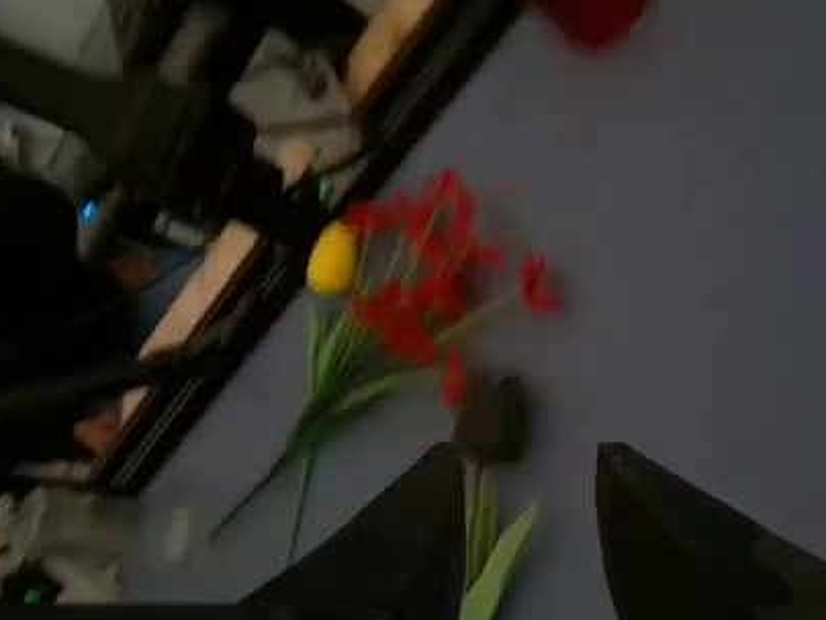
What move in the plane perpendicular to the gripper's axis makes the tool tip face the red vase @ 600,31 head-on? Report lengths in cm.
Answer:
5.9 centimeters right; 9.4 centimeters up
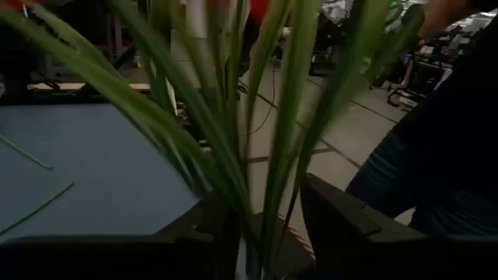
What move in the plane perpendicular to the gripper's axis makes the tool tip face the green stem @ 43,205 head-on? Report lengths in cm.
Answer:
33.4 centimeters left; 17.0 centimeters down
